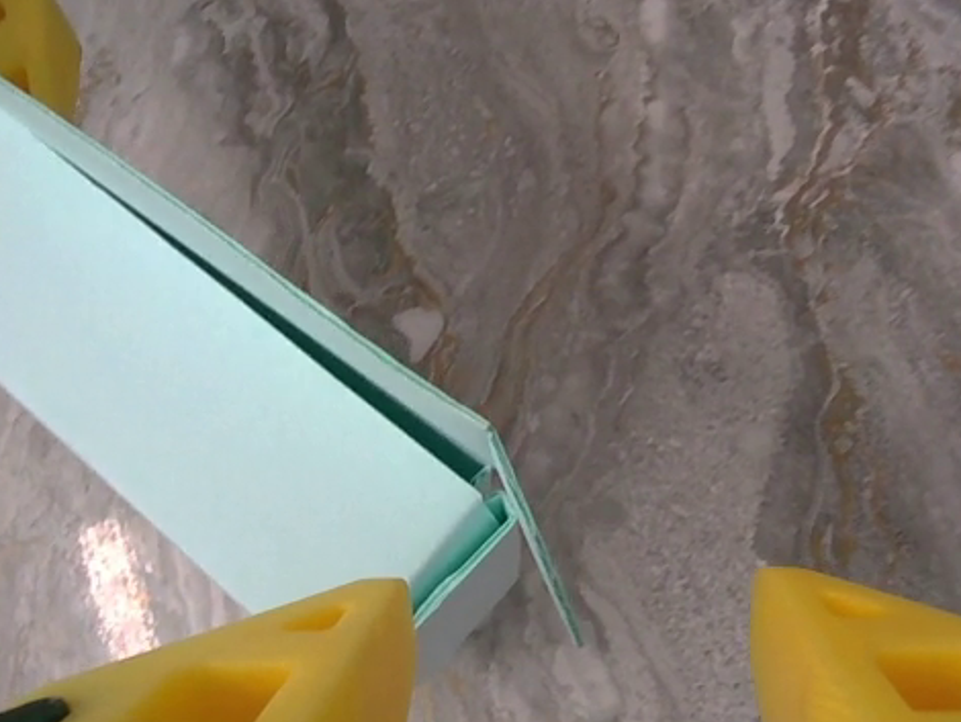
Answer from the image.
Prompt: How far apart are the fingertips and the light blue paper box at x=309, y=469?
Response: 6.5 centimeters.

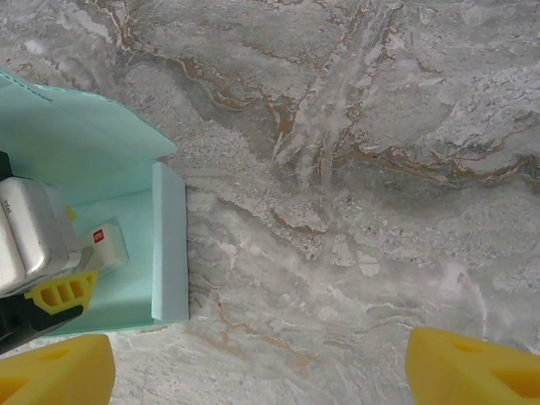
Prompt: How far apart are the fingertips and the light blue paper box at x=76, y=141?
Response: 17.6 centimeters.

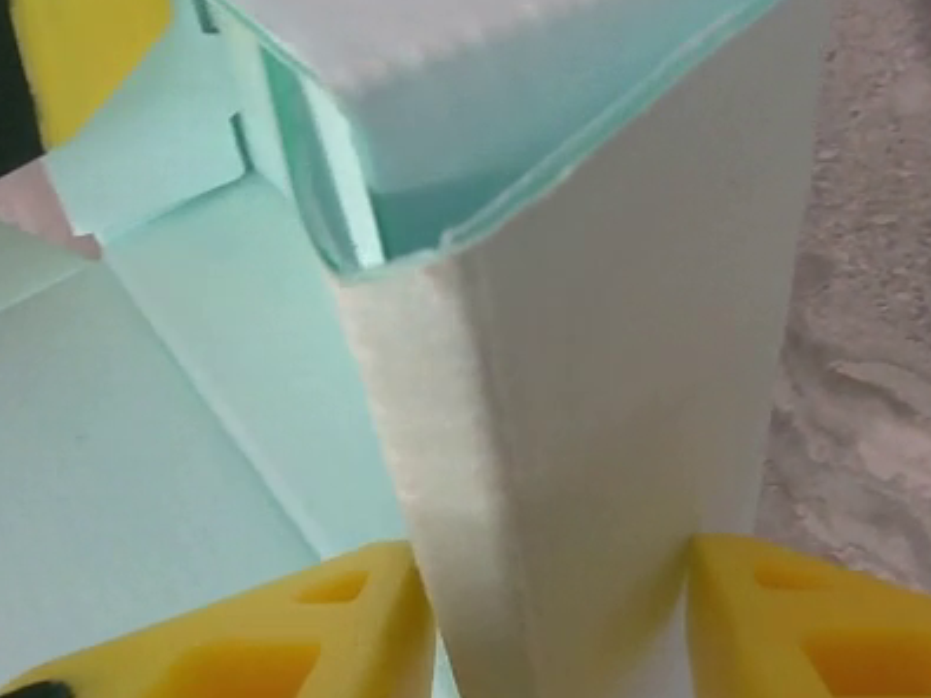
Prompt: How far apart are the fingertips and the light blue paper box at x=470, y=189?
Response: 5.0 centimeters.

